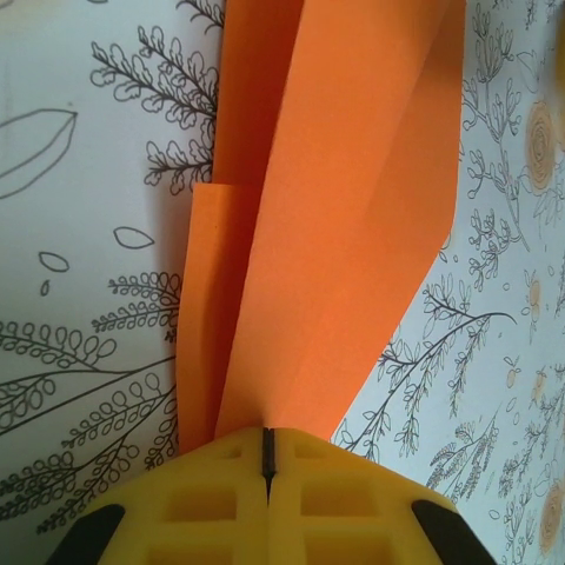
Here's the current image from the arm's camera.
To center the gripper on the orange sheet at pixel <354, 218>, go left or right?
right

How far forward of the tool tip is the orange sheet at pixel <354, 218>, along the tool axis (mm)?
25

